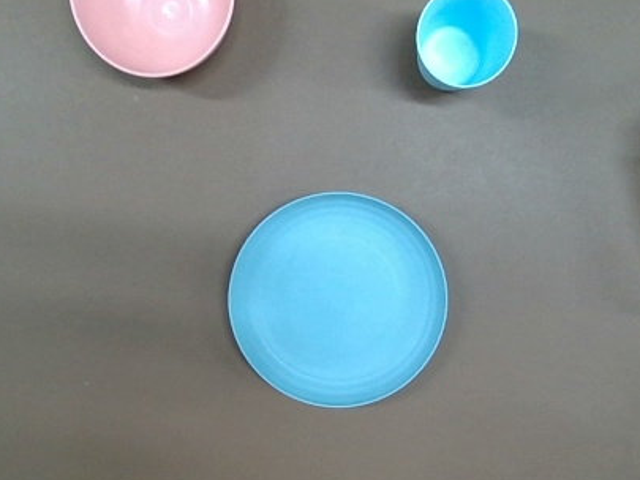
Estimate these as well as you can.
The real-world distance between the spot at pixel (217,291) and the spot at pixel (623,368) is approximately thirty-nine centimetres.
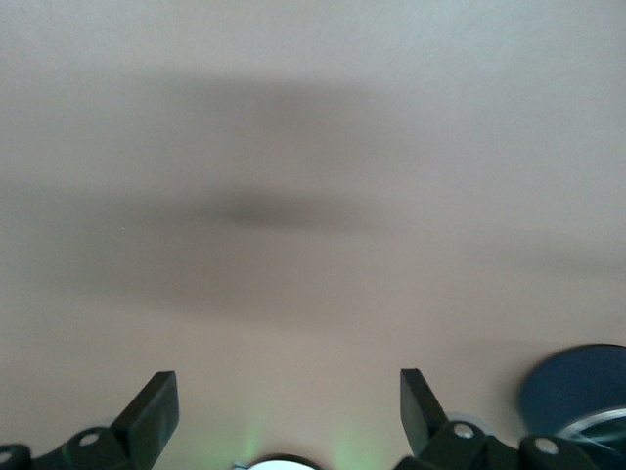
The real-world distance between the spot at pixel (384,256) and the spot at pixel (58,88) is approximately thirty-six centimetres.
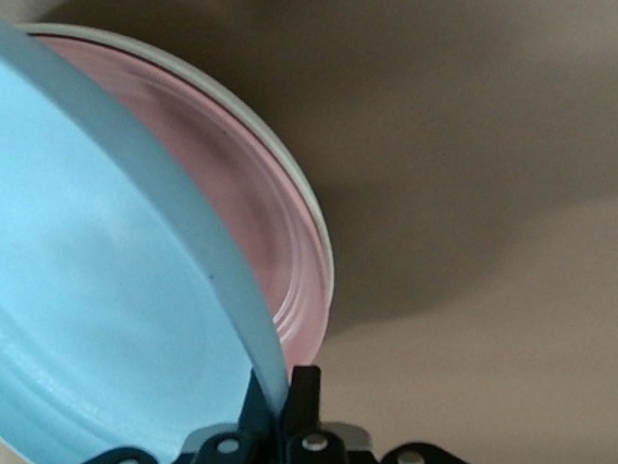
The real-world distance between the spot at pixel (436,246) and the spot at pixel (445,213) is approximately two centimetres.
